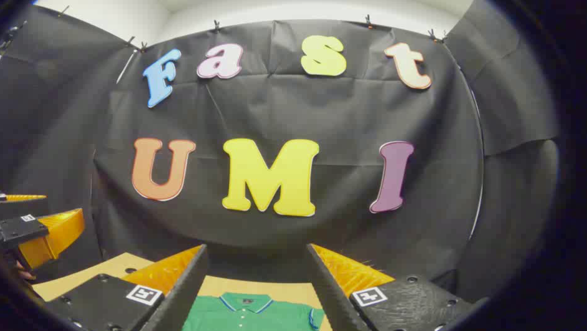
Operator: I'd like the distance from the camera to the surface at <153, 129>. In inches, please. Leave out the unit.
Robot: 29.3
Operator: Let me know the depth of the surface at <266, 249>. In inches, please. Leave out the unit.
Robot: 28.0
Operator: Is the surface at <398, 135> nearer than 10 inches to the camera or not? Answer yes or no.
Robot: No
Operator: What distance is there between the surface at <125, 179> and the surface at <266, 249>, in inches? Leave out the unit.
Robot: 28.4
Operator: Depth estimate for the surface at <234, 113>, please. In inches, please. Leave out the unit.
Robot: 30.1
Operator: Is the surface at <106, 65> less than 12 inches away from where the picture was taken? Answer yes or no.
Robot: No
Operator: Compute the norm of the vector from the surface at <234, 113> to the surface at <398, 135>. In inches, please. Leave out the unit.
Robot: 26.9
